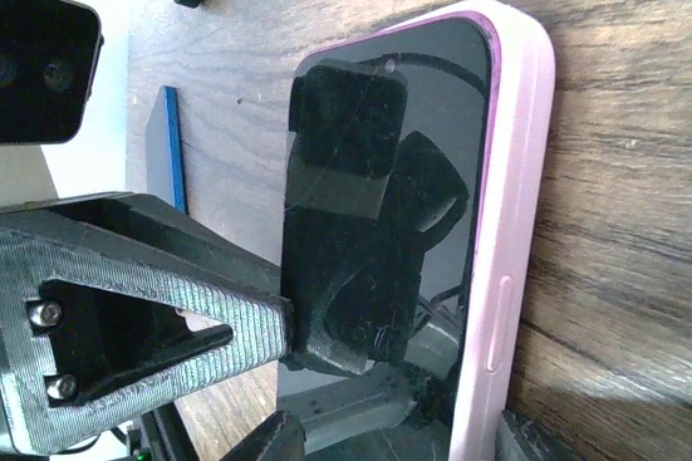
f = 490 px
If this image were projected onto a see-through screen, is the pink case @ (x=524, y=69) on the left or right for viewers behind the screen? -> Left.
Which side of the photo is the pink case @ (x=524, y=69) on, left or right? -> Right.
